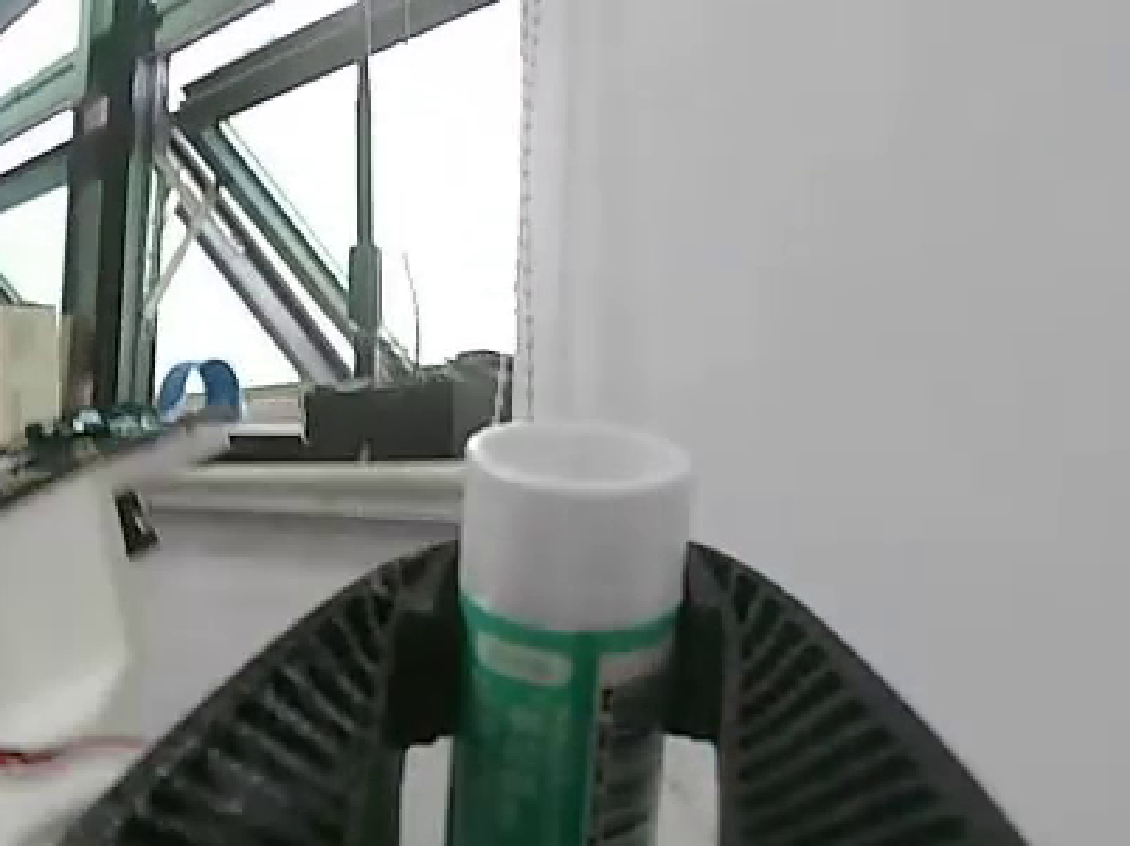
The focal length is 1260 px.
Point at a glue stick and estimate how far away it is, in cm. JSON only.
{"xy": [560, 768], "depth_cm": 11.4}
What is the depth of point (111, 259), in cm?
152.6
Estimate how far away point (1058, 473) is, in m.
0.495
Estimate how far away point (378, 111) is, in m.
1.157
